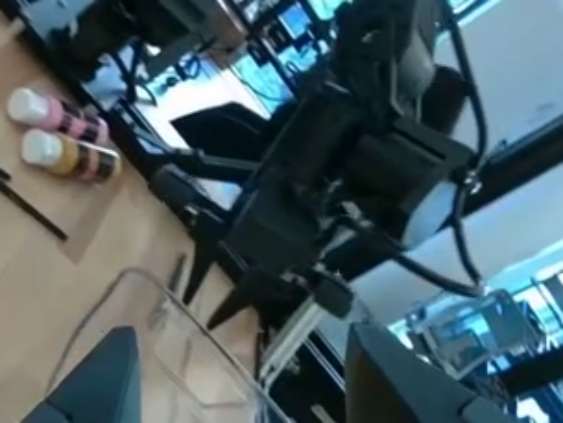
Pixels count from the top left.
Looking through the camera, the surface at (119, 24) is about 59.1 centimetres away.
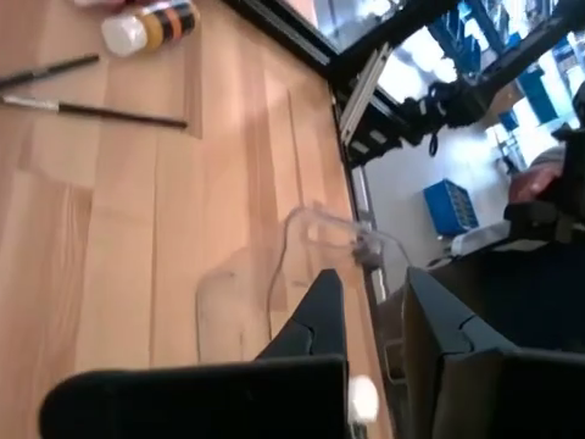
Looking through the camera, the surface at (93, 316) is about 25.2 centimetres away.
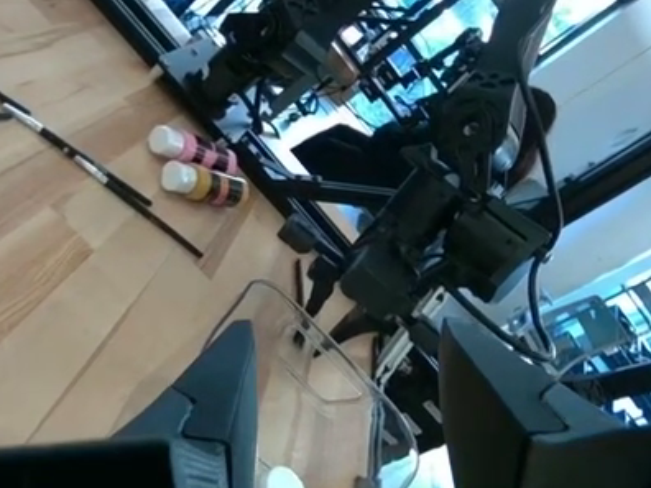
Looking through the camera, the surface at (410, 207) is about 48.5 centimetres away.
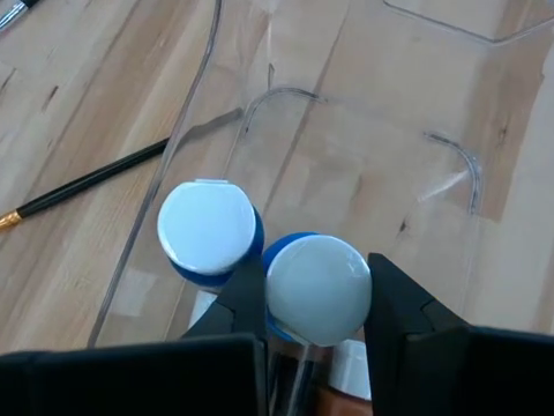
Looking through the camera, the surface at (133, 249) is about 20.0 centimetres away.
